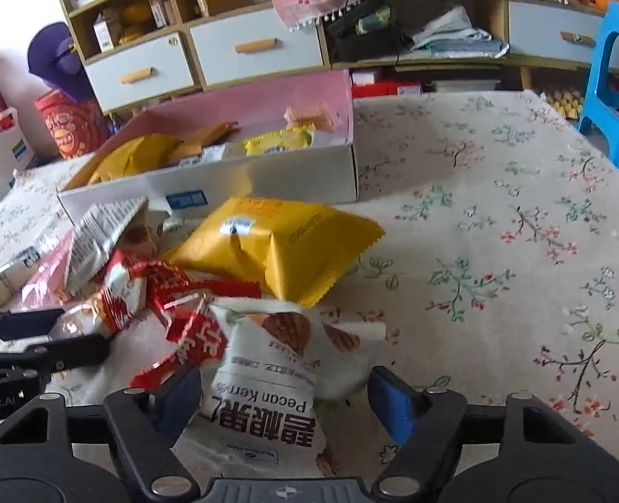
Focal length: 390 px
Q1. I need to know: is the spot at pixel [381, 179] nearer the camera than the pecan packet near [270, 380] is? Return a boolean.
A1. False

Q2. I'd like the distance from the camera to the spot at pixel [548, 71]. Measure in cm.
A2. 100.8

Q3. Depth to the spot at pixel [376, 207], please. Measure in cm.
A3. 26.6

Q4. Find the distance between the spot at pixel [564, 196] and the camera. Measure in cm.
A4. 24.7

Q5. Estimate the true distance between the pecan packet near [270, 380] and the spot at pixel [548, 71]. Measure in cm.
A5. 136.4

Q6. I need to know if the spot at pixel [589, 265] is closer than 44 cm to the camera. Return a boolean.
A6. True

